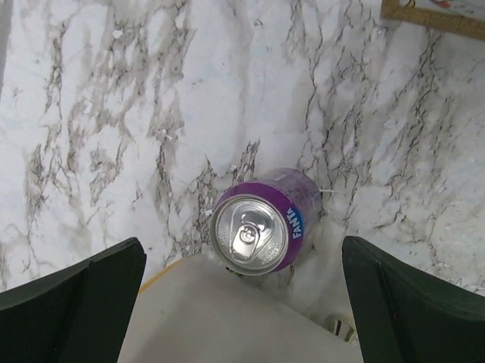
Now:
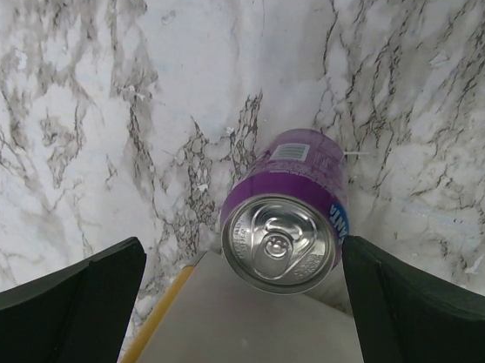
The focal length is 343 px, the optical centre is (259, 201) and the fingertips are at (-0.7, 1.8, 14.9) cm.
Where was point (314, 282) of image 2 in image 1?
[274, 267]
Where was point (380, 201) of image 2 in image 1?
[349, 232]
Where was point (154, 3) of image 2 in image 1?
[188, 73]
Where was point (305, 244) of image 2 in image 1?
[268, 234]
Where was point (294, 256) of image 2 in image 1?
[260, 243]
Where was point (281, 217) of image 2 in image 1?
[252, 213]
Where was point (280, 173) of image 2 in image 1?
[256, 183]
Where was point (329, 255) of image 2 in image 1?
[286, 245]
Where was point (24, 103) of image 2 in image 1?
[82, 137]
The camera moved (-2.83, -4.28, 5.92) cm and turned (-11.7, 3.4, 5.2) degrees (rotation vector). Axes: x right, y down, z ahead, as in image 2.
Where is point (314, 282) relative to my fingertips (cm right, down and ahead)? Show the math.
Same point in image 1: (274, 267)
Lens distortion: small
With the camera's turn undone = (274, 267) rotated by (11.7, -3.4, -5.2) degrees = (256, 196)
Shift in y = 196 - 282 = -86 px
Pixels from centre = 196 - 201 = -5 px
Depth = (focal length · move down - pixels from centre · move ahead) / shift = (343 · (-4.28) - (-5) · 5.92) / (-86) = (-1468.04 - (-29.6)) / (-86) = -1438.44 / (-86) = 16.7 cm
Right of the camera = (x - centre x) · depth / focal length = (314 - 259) · 16.7 / 343 = 2.7 cm
Down from the camera = (y - centre y) · depth / focal length = (282 - 201) · 16.7 / 343 = 3.9 cm
Offset = (right, down, depth) - fingertips = (2.7, 3.9, 16.7) - (-0.7, 1.8, 14.9) = (3.4, 2.1, 1.8) cm
If I closed now, would that point be between the fingertips? no
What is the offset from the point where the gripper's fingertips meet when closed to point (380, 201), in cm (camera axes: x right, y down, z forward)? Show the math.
Same point in image 1: (349, 232)
Lens distortion: small
With the camera's turn undone = (349, 232) rotated by (11.7, -3.4, -5.2) degrees = (327, 155)
Shift in x = 327 - 380 = -53 px
Pixels from centre = 327 - 259 = 68 px
Depth = (focal length · move right - pixels from centre · move ahead) / shift = (343 · (-2.83) - 68 · 5.92) / (-53) = (-970.69 - 402.56) / (-53) = -1373.25 / (-53) = 25.9 cm
Right of the camera = (x - centre x) · depth / focal length = (380 - 259) · 25.9 / 343 = 9.1 cm
Down from the camera = (y - centre y) · depth / focal length = (201 - 201) · 25.9 / 343 = 0.0 cm
Offset = (right, down, depth) - fingertips = (9.1, 0.0, 25.9) - (-0.7, 1.8, 14.9) = (9.8, -1.8, 11.0) cm
If I closed now, would that point be between the fingertips? no
